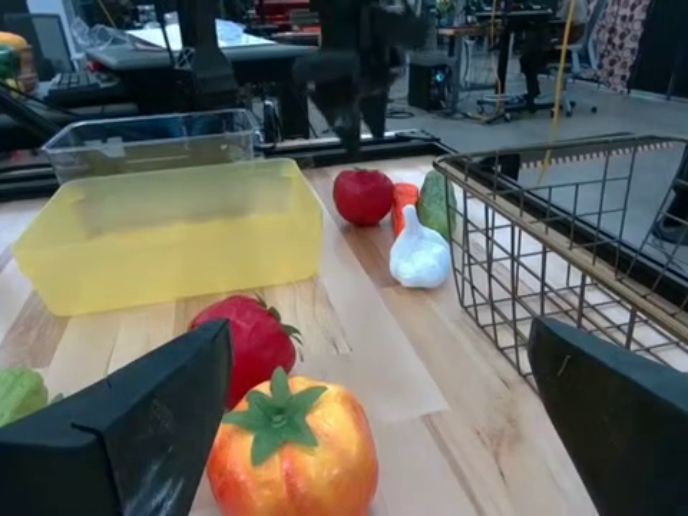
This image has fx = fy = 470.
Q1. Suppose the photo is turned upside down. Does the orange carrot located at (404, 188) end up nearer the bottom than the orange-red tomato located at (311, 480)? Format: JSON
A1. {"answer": "yes"}

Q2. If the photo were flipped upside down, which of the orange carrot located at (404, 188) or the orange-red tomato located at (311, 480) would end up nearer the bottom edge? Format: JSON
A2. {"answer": "the orange carrot"}

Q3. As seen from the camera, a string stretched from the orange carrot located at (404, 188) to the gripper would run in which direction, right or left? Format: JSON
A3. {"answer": "left"}

